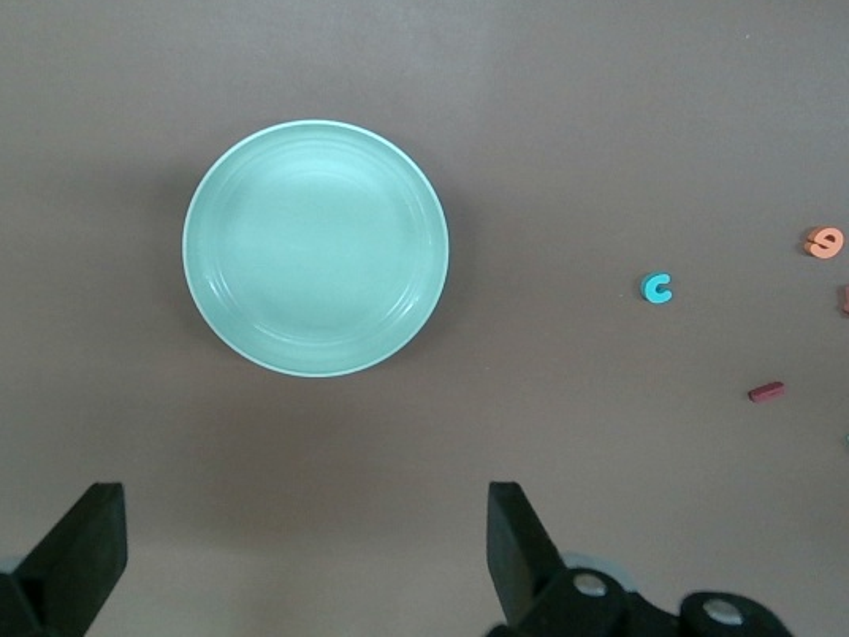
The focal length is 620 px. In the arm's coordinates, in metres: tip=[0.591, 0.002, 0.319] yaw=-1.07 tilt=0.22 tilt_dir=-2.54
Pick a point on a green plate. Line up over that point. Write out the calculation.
Green plate: pixel (315, 249)
Spot straight below the gripper: (322, 220)
Error right in the picture ≈ -0.007 m
Error up in the picture ≈ -0.023 m
Picture right, in the arm's axes = (cos(yaw), sin(yaw)) = (cos(-1.07), sin(-1.07)) = (0.480, -0.877)
Picture up, in the arm's axes = (-sin(yaw), cos(yaw)) = (0.877, 0.480)
Move = error right · picture right + error up · picture up = -0.007 · (0.480, -0.877) + (-0.023) · (0.877, 0.480) = (-0.024, -0.005) m
Target = tip + move = (0.591, 0.002) + (-0.024, -0.005) = (0.567, -0.003) m
Distance to move = √((-0.024)² + (-0.005)²) = 0.025 m
Lined up before the move (within 0.02 m)? 0.025 ≥ 0.02, so no
